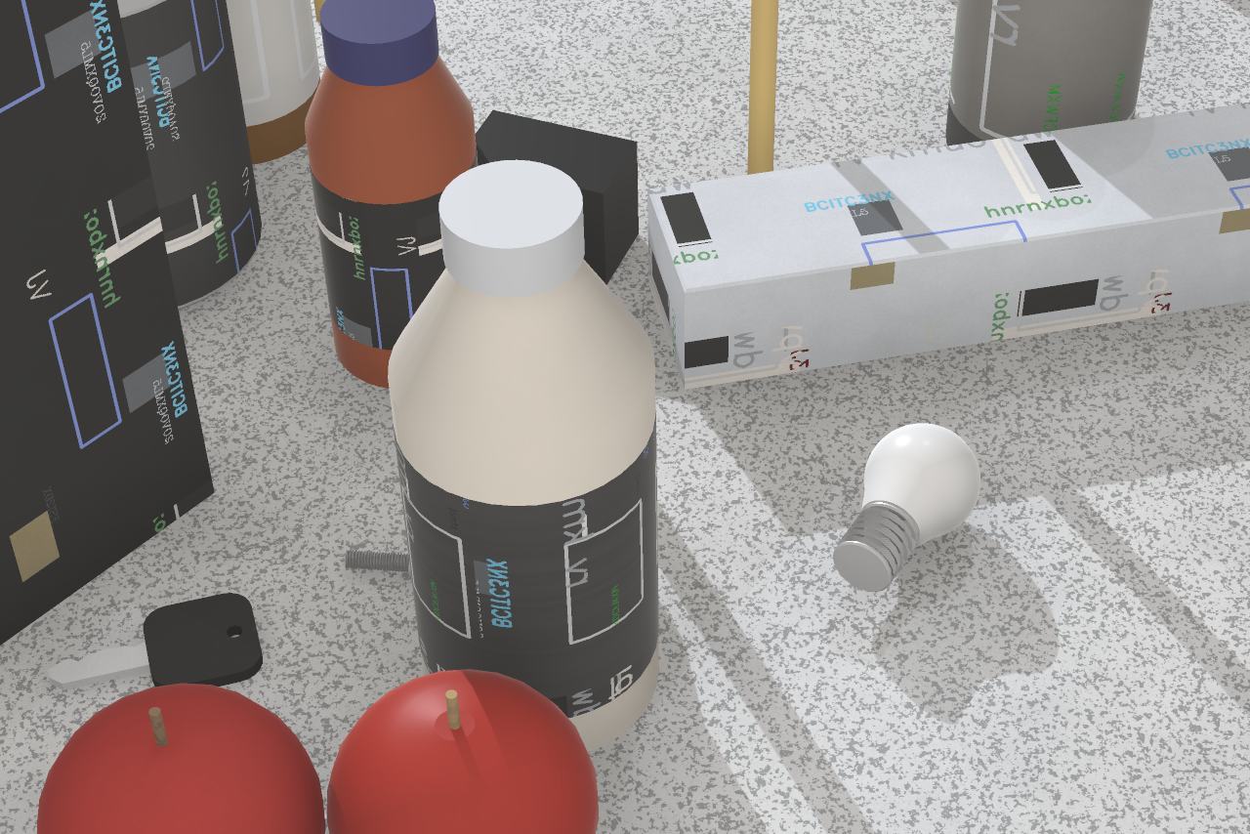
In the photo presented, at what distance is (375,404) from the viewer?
0.652 m

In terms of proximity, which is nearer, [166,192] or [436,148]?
[436,148]

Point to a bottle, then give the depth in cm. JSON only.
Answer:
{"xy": [530, 455], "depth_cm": 48.8}

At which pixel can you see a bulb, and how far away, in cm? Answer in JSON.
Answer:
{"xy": [907, 502], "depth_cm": 58.7}

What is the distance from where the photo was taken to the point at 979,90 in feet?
2.309

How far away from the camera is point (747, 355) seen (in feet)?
2.131

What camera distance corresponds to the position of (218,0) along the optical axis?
639mm

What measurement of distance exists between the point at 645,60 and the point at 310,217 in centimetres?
13.4

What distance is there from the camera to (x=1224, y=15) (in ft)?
2.587

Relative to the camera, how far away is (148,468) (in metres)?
0.601

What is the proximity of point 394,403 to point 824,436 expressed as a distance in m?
0.173

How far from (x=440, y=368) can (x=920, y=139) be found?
29.5 centimetres

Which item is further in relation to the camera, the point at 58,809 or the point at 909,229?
the point at 909,229

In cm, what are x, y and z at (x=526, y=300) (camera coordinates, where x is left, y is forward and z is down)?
(2.0, 48.0, -2.4)

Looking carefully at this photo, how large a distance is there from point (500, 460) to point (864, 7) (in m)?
0.359

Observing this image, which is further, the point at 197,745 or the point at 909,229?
the point at 909,229

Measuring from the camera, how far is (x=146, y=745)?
0.490 meters

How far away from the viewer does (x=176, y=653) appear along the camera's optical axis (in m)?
0.581

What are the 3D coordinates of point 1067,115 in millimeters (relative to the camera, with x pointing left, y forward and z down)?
(-134, 697, -91)
